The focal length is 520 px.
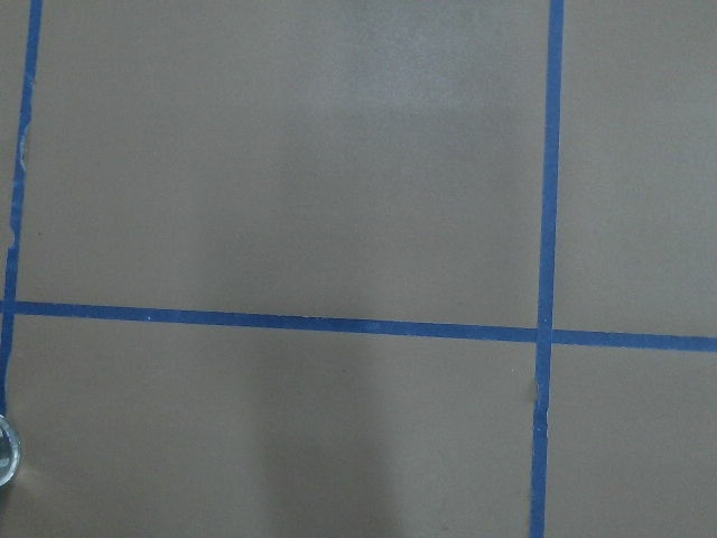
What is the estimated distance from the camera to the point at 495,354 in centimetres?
36.8

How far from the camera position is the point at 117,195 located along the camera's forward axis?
39.5 centimetres

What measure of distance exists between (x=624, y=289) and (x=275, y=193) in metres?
0.260

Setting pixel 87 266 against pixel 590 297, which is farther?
pixel 87 266

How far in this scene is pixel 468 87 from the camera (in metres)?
0.378

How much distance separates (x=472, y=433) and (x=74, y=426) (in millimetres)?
295

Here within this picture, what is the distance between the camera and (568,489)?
360mm

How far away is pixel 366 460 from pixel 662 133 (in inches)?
12.33

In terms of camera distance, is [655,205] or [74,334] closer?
[655,205]

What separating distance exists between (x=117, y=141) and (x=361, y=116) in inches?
7.42

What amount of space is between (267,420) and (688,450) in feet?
0.967

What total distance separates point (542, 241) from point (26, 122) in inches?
15.90

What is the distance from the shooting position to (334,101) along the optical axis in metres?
0.385

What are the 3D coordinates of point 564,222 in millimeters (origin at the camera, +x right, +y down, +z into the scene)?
(145, -32, 369)

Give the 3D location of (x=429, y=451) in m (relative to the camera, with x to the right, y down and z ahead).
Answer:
(0.050, 0.131, 0.368)

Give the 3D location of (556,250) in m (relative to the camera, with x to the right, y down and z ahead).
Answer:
(0.139, -0.012, 0.368)

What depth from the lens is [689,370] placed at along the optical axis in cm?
35.7

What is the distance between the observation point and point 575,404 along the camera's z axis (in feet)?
1.188

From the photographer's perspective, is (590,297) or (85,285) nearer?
(590,297)

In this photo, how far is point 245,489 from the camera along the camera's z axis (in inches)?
14.84

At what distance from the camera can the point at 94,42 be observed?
40.3cm
